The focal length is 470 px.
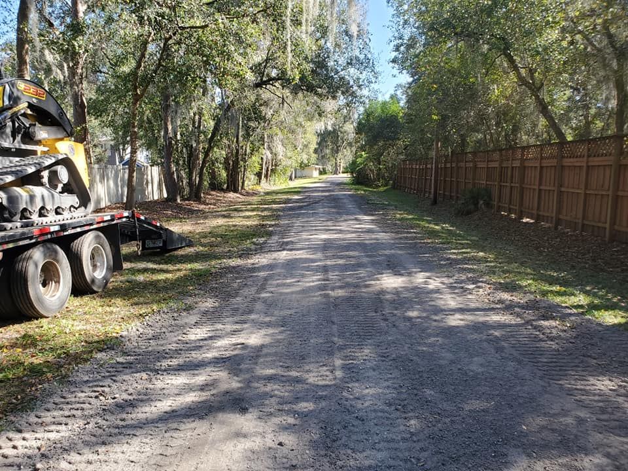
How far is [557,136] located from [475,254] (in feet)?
24.2

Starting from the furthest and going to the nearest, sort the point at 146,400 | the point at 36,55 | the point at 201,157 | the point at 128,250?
1. the point at 201,157
2. the point at 36,55
3. the point at 128,250
4. the point at 146,400

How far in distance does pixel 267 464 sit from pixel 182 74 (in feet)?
44.1

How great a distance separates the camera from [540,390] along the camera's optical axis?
3.95 metres

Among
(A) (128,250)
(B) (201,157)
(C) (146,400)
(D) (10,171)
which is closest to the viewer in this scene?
(C) (146,400)

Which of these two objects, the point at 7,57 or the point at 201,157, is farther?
the point at 201,157

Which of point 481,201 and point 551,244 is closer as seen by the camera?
point 551,244

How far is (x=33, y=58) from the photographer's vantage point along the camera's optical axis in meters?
13.6

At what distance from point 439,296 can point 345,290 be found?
138cm

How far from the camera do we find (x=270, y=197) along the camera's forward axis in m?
31.3

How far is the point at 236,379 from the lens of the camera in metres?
4.19

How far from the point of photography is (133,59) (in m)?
14.9

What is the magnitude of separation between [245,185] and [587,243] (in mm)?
31920

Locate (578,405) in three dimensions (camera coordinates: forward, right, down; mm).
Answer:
(3719, 2082, 1335)

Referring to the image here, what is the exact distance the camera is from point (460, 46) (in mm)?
15648

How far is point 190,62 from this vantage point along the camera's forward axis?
1386cm

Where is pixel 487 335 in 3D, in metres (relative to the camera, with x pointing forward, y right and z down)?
(5.25, 1.93, 1.11)

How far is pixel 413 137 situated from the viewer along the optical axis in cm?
2712

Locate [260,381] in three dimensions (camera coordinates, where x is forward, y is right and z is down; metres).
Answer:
(4.14, -0.47, 1.27)

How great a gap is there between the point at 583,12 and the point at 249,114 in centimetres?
1811

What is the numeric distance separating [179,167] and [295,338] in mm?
21890

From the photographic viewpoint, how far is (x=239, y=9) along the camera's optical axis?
13.7 meters
